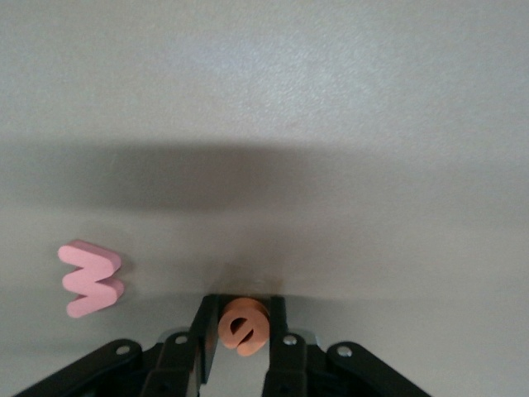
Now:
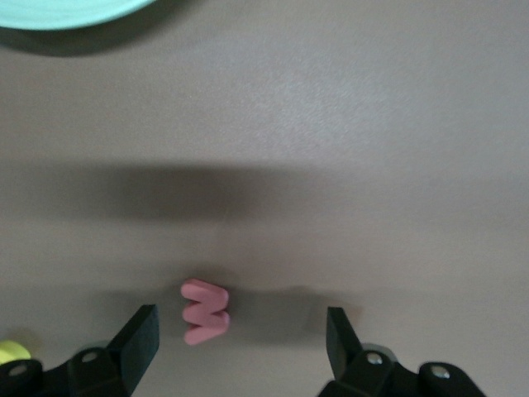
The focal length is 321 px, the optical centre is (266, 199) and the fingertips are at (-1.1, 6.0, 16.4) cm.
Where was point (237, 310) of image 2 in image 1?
[135, 280]
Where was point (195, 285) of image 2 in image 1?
[77, 248]
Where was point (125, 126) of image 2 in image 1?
out of view
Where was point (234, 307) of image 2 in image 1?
[131, 276]
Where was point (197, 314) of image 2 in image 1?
[80, 282]
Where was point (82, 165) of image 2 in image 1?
out of view
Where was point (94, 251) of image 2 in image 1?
out of view
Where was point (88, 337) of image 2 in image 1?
out of view
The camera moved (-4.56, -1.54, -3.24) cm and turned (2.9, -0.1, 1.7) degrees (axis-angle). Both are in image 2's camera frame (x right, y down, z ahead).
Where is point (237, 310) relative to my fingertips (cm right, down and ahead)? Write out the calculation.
Match in image 1: (135, 280)
Lens distortion: small
Corrected for the turn = (135, 280) rotated by (-2.9, 0.1, -1.7) degrees = (136, 301)
Shift in x = 136 − 237 = -101 px
Pixels from centre = 136 − 266 = -130 px
Depth = (focal length × move right − pixels from centre × move ahead) ÷ shift = (321 × (-4.56) − (-130) × (-3.24)) ÷ (-101) = (-1463.76 − 421.2) ÷ (-101) = -1884.96 ÷ (-101) = 18.7 cm
Right of the camera = (x − centre x) × depth ÷ focal length = (237 − 266) × 18.7 ÷ 321 = -1.7 cm
Down from the camera = (y − centre y) × depth ÷ focal length = (310 − 199) × 18.7 ÷ 321 = 6.5 cm
From the fingertips = (right, down, depth) − fingertips = (-1.7, 6.5, 18.7) − (-1.1, 6.0, 16.4) = (-0.6, 0.5, 2.3) cm
Between the fingers? no
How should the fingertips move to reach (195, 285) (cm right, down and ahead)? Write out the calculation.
Match in image 1: (77, 248)
Lens distortion: small
Corrected for the turn = (77, 248) rotated by (-2.9, 0.1, -1.7) degrees = (78, 270)
Shift in x = 78 − 195 = -117 px
Pixels from centre = 78 − 266 = -188 px
Depth = (focal length × move right − pixels from centre × move ahead) ÷ shift = (321 × (-4.56) − (-188) × (-3.24)) ÷ (-117) = (-1463.76 − 609.12) ÷ (-117) = -2072.88 ÷ (-117) = 17.7 cm
Right of the camera = (x − centre x) × depth ÷ focal length = (195 − 266) × 17.7 ÷ 321 = -3.9 cm
Down from the camera = (y − centre y) × depth ÷ focal length = (285 − 199) × 17.7 ÷ 321 = 4.7 cm
From the fingertips = (right, down, depth) − fingertips = (-3.9, 4.7, 17.7) − (-1.1, 6.0, 16.4) = (-2.8, -1.3, 1.3) cm
Between the fingers? maybe
